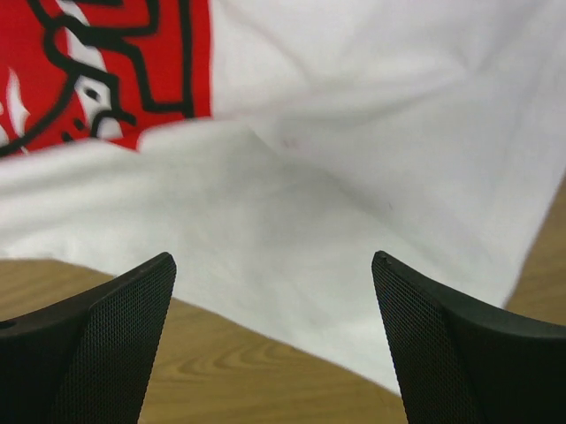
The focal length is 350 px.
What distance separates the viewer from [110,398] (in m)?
0.094

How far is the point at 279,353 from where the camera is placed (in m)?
0.242

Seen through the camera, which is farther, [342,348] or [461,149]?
[342,348]

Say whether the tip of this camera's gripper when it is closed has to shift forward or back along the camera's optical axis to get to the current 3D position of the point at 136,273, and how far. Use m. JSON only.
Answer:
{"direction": "back", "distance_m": 0.032}

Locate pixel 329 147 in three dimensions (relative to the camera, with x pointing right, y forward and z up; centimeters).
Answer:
(2.4, 18.9, 3.6)

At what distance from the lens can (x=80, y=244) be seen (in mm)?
228

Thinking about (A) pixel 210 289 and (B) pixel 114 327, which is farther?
(A) pixel 210 289

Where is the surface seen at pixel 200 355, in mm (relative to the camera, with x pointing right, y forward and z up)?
(-62, 252, -104)

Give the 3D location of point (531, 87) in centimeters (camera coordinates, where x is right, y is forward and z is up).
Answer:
(11.9, 16.6, 6.1)

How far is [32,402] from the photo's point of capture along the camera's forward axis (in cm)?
6.7

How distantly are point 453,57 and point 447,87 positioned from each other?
0.045ft

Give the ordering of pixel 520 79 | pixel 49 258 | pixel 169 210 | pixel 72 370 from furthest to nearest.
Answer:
pixel 49 258 > pixel 169 210 > pixel 520 79 > pixel 72 370

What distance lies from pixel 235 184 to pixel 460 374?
0.506 feet

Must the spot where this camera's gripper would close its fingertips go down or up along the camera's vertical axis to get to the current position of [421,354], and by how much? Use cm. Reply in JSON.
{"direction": "down", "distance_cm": 2.0}

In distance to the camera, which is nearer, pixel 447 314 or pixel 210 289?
pixel 447 314

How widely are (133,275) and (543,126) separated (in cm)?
19.8

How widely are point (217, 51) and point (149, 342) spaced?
0.469 feet

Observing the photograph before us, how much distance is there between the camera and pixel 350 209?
7.82 inches

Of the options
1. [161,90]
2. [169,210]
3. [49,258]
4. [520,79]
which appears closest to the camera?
[520,79]

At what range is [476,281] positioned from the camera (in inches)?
7.96

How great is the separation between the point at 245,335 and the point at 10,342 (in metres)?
0.190

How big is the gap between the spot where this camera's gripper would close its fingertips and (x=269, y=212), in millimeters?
61

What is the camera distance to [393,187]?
0.626ft

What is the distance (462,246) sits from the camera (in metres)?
0.196

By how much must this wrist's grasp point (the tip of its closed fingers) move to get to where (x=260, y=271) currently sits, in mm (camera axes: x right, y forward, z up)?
(-10, 71, -17)

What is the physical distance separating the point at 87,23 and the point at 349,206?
6.84 inches

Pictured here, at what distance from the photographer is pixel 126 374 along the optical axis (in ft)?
0.339
